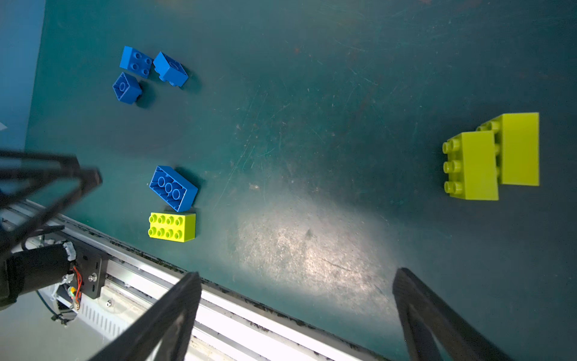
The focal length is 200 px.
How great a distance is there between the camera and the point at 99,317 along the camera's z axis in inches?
12.66

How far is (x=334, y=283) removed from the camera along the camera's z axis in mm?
210

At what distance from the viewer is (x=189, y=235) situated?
0.874 feet

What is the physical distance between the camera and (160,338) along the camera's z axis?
2.82 inches

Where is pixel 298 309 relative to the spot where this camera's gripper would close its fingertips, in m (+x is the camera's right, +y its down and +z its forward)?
(0.011, 0.094, 0.127)

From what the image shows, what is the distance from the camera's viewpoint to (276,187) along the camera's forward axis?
0.784 ft

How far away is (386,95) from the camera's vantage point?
0.204 metres

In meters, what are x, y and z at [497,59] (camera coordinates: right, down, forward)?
(0.181, -0.087, 0.175)

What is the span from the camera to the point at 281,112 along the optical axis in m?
0.243

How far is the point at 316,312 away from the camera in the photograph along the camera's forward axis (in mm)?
214

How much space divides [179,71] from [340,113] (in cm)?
22.9

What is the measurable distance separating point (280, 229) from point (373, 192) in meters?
0.108

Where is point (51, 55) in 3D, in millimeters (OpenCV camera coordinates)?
(-525, -229, 446)

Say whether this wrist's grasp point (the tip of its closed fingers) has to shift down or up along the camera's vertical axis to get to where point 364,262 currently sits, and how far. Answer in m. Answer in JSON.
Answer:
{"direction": "down", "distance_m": 0.038}

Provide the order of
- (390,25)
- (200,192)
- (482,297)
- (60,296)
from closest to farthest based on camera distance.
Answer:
(482,297), (390,25), (200,192), (60,296)

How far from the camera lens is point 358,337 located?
19.9cm

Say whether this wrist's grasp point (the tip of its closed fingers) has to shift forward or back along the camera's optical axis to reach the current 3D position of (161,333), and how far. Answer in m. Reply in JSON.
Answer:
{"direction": "back", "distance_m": 0.024}

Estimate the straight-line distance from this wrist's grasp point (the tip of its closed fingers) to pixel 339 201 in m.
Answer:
0.132

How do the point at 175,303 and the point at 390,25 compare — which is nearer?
the point at 175,303

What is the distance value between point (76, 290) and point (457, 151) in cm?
55.5

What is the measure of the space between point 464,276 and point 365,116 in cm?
15.8

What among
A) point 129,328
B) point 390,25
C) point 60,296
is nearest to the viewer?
point 129,328

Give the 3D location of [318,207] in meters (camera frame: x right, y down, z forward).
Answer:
(0.032, 0.040, 0.221)

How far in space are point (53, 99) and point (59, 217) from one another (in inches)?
9.34

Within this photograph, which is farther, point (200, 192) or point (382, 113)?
point (200, 192)

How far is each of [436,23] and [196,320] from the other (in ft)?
1.366

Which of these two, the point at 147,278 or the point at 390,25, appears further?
the point at 147,278
